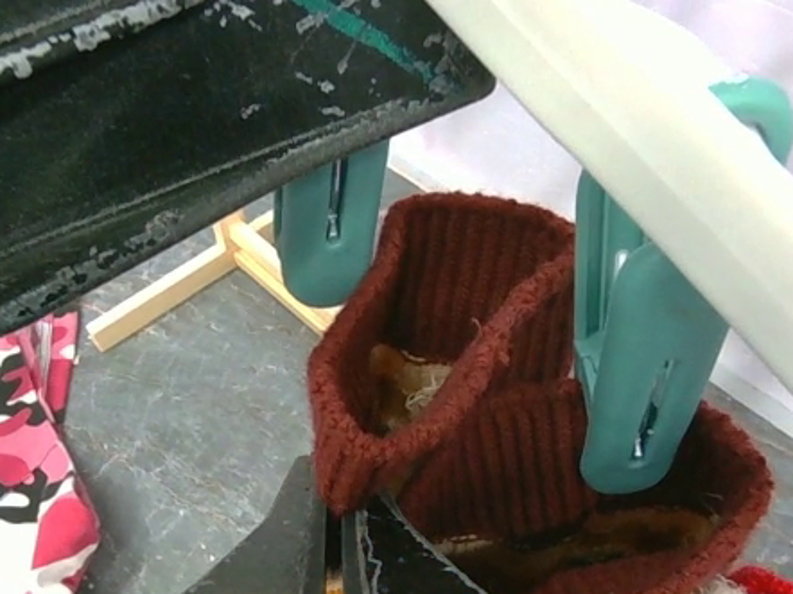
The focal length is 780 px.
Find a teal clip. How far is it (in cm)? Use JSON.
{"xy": [331, 200], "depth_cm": 11.3}
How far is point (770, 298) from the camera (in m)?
0.073
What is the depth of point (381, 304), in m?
0.133
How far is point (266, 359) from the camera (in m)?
0.585
